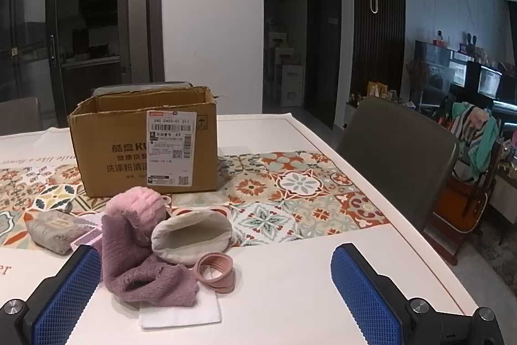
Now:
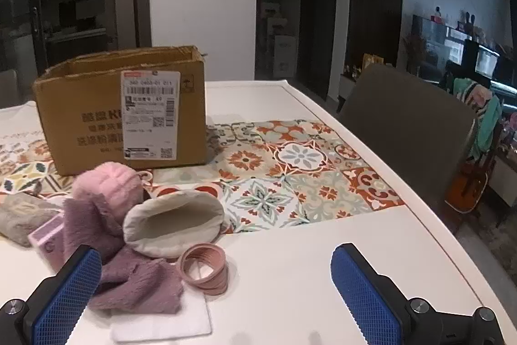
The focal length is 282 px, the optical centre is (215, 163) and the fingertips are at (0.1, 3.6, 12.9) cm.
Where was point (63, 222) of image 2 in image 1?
[100, 234]
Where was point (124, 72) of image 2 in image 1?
[149, 111]
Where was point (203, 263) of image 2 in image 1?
[214, 269]
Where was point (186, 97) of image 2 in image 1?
[201, 133]
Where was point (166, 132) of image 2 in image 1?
[183, 162]
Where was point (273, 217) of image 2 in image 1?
[273, 234]
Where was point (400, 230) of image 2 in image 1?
[385, 245]
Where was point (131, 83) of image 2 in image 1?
[155, 121]
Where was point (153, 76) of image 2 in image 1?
[174, 115]
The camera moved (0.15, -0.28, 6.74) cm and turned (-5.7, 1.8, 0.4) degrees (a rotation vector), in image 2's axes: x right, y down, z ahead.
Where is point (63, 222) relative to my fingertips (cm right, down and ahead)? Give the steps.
Same point in image 1: (100, 234)
Lens distortion: too large to triangulate
Estimated depth ≈ 22.3 cm
Right of the camera ≈ -13.7 cm
Down from the camera ≈ 5.3 cm
Offset = (right, down, depth) − fingertips = (-13.7, 5.3, 22.3) − (0.1, 3.6, 12.9) = (-13.8, 1.7, 9.4) cm
Between the fingers? no
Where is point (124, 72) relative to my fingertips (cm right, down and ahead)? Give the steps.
Same point in image 1: (149, 111)
Lens distortion: too large to triangulate
Estimated depth ≈ 31.3 cm
Right of the camera ≈ -10.9 cm
Down from the camera ≈ -11.0 cm
Offset = (right, down, depth) − fingertips = (-10.9, -11.0, 31.3) − (0.1, 3.6, 12.9) = (-11.0, -14.6, 18.4) cm
Between the fingers? no
